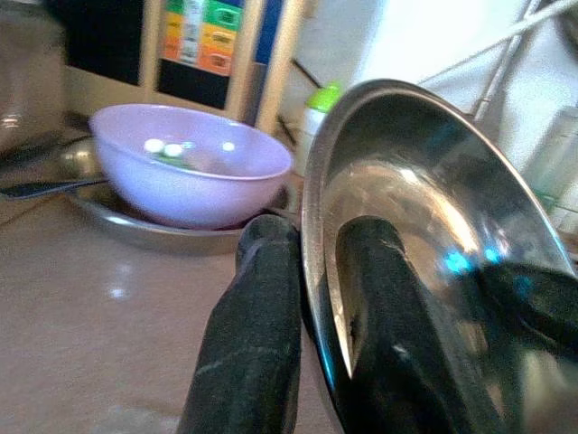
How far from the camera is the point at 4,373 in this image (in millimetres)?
147

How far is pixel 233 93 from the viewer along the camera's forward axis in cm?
34.9

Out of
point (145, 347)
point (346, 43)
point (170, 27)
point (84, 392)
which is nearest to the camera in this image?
point (84, 392)

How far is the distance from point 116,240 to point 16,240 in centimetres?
5.4

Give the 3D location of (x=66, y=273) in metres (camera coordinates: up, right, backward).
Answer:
(-0.032, -0.126, -0.203)

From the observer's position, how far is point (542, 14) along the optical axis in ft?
1.244

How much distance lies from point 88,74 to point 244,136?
0.544ft

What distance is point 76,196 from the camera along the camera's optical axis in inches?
8.54

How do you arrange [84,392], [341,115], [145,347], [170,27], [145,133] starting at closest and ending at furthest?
1. [341,115]
2. [84,392]
3. [145,347]
4. [145,133]
5. [170,27]

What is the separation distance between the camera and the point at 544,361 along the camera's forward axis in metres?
0.148

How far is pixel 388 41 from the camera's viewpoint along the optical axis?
0.475m

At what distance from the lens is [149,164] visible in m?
0.208

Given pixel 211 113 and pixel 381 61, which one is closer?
pixel 211 113

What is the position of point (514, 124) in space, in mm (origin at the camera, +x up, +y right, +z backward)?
(131, 319, -511)

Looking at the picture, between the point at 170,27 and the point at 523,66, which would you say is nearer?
the point at 170,27

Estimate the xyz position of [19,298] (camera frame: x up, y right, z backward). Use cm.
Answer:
(-4.1, -13.5, -18.0)

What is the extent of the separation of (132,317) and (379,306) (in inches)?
6.48

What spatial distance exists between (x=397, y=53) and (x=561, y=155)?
255mm

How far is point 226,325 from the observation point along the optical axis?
6.2 centimetres

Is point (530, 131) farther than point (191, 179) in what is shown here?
Yes

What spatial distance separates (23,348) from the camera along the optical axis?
6.23 inches

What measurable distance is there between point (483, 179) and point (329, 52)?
1.205 ft

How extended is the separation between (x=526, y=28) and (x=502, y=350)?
39.0cm
